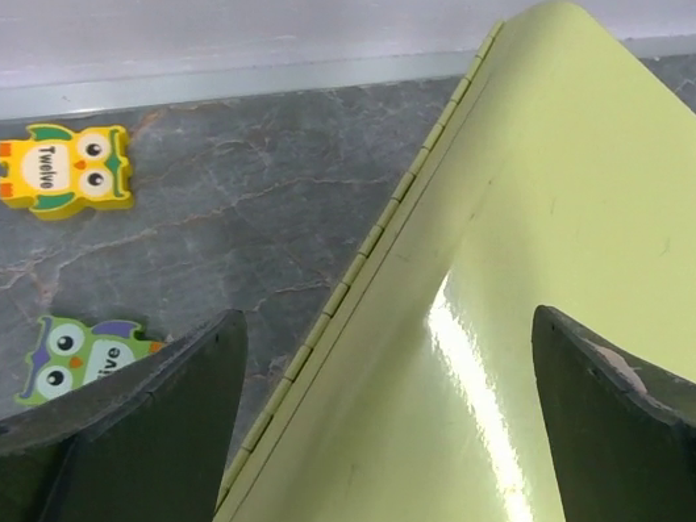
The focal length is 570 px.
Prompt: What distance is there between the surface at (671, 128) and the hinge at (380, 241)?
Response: approximately 12.8 cm

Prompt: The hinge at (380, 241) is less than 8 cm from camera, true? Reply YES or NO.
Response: NO

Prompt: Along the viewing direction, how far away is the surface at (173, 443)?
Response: approximately 9.9 cm

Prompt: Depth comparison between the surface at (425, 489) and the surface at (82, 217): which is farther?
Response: the surface at (82, 217)

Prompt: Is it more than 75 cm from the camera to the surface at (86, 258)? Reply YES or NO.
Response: NO

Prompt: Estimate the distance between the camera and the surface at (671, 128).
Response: approximately 21.6 cm

